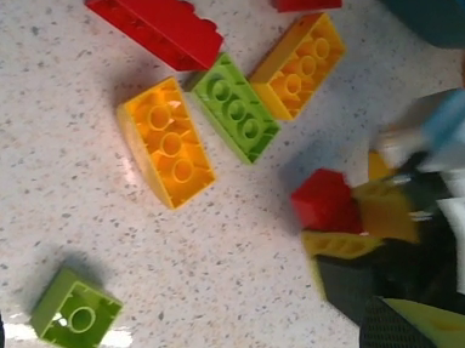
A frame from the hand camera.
Input: Of the red oblong brick at <154, 13> or the upturned green square brick at <75, 312>, which one would someone be wrong to call the one on the right in this photo?
Output: the upturned green square brick
Input: Would the red oblong brick at <154, 13> be right of centre in a horizontally flipped copy of this image?
Output: yes
